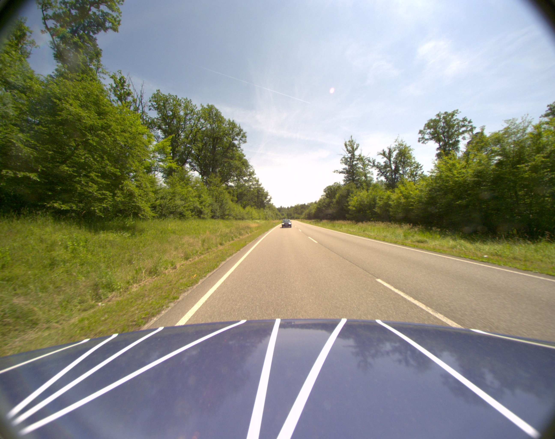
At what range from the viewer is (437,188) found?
1606 centimetres

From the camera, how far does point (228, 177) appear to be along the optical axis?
4404 cm

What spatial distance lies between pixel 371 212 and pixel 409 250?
24527 mm

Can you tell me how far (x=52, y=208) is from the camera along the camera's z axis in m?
7.53

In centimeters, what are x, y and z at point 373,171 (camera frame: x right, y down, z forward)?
(3618, -1892, 7425)

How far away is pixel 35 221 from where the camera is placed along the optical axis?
7.05m

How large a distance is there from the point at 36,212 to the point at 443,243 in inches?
747

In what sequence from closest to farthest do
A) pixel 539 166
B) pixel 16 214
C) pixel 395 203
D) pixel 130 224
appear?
1. pixel 16 214
2. pixel 130 224
3. pixel 539 166
4. pixel 395 203

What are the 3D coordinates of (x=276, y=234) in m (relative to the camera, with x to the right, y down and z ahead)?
(-0.29, 1.38, 21.67)

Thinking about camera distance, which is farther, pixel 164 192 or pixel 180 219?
pixel 180 219

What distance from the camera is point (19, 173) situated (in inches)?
282

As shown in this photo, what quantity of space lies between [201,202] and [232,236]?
8587 mm

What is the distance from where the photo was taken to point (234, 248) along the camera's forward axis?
11.3m

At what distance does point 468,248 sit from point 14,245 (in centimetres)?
1678

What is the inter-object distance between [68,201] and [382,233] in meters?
21.2

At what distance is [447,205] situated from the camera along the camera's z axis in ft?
51.2

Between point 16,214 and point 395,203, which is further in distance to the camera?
point 395,203

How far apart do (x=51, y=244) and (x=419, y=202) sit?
78.2ft

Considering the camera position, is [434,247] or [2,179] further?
[434,247]

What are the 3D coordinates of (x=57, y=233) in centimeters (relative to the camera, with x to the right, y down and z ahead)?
(-754, 39, 664)

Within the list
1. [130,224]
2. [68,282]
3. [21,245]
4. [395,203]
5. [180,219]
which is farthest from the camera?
[395,203]

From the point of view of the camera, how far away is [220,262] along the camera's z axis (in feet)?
25.7

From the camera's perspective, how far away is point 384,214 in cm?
2717
